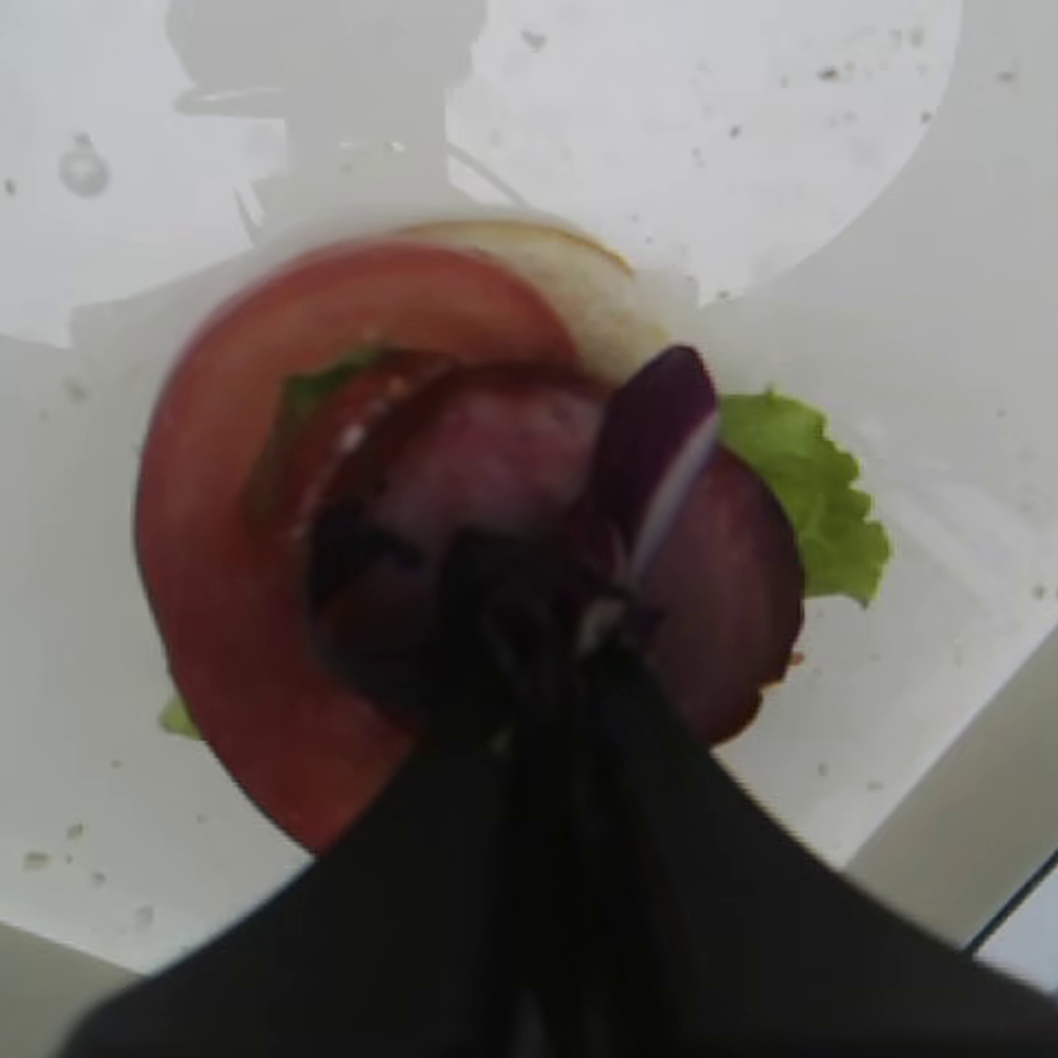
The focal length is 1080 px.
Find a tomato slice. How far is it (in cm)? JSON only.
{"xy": [307, 743], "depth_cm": 14.6}
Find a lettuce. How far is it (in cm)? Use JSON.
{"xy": [772, 430], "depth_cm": 13.9}
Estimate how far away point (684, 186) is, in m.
0.154
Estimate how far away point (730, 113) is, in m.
0.152
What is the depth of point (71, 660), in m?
0.166
